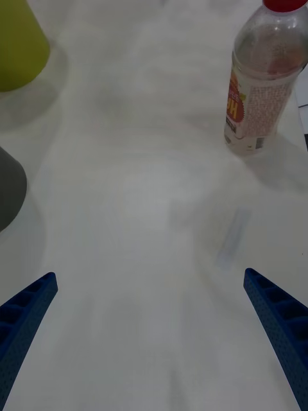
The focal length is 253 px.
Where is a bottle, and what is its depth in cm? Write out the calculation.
Location: (260, 82)
Edges: (230, 73), (296, 80)
Size in the image = sqrt((296 - 230)**2 + (80 - 73)**2) = 66 px
True size ~ 6.0 cm
Depth = focal length * true size / size in the image = 253 * 6.0 / 66 = 23.0 cm
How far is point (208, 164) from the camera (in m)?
0.363
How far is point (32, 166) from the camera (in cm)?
42.8
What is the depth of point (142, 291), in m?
0.330
